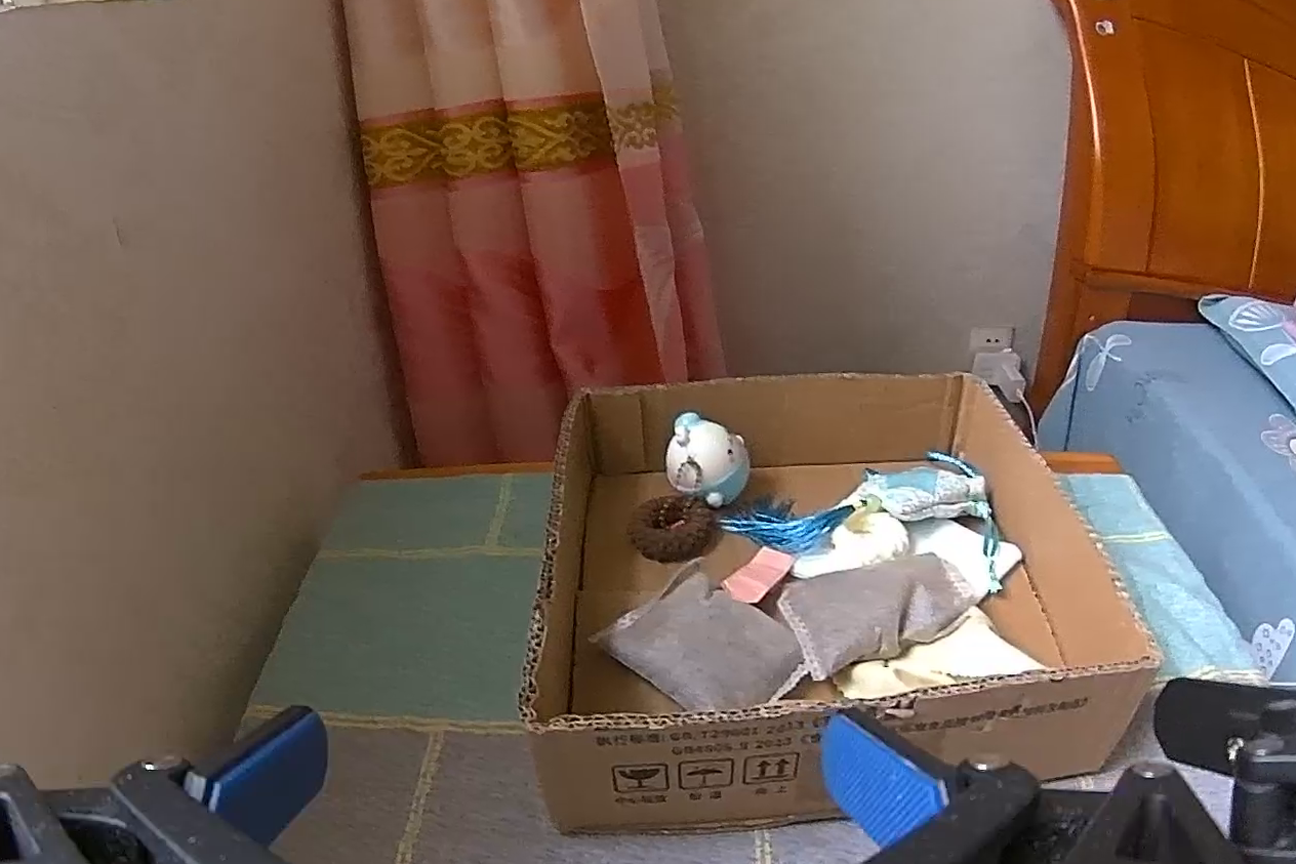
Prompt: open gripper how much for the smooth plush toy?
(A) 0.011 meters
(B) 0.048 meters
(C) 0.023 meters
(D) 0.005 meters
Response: B

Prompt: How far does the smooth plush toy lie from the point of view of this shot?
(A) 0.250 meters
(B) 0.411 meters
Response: B

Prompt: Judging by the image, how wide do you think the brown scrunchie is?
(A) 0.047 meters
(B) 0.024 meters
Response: A

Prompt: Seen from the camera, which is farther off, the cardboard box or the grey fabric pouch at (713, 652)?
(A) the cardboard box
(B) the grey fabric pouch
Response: B

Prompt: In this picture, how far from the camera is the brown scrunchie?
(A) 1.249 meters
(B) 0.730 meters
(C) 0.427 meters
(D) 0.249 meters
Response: C

